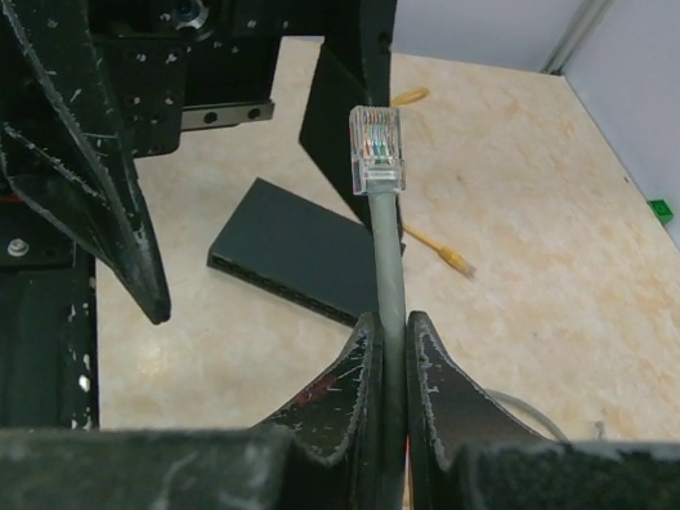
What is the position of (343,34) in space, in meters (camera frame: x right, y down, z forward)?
(0.002, -0.085, 0.213)

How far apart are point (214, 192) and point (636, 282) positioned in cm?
50.7

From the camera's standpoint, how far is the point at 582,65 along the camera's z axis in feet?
2.951

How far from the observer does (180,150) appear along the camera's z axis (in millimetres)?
574

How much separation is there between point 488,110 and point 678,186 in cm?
29.7

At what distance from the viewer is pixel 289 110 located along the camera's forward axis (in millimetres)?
654

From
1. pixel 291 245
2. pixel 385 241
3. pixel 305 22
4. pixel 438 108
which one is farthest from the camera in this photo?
pixel 438 108

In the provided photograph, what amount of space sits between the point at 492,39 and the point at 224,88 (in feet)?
2.512

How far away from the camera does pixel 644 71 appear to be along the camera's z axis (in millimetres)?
785

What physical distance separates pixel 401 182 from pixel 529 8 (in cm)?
85.6

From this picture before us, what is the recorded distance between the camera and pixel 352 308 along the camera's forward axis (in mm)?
490

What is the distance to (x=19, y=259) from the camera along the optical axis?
454mm

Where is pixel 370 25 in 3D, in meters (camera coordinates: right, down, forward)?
(0.012, -0.086, 0.207)

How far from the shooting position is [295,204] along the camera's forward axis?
1.775 ft

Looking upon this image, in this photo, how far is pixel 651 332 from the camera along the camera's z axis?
607mm

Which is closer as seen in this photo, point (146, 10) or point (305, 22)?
point (146, 10)

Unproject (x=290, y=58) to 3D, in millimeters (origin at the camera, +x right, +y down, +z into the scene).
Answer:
(-61, -249, 714)

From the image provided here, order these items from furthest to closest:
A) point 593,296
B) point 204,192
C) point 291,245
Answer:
point 593,296
point 204,192
point 291,245

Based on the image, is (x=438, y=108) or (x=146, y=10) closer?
(x=146, y=10)

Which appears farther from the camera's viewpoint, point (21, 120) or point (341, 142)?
point (341, 142)

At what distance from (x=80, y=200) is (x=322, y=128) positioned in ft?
0.322

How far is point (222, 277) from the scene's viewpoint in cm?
50.3

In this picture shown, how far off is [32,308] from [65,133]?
1.004 feet
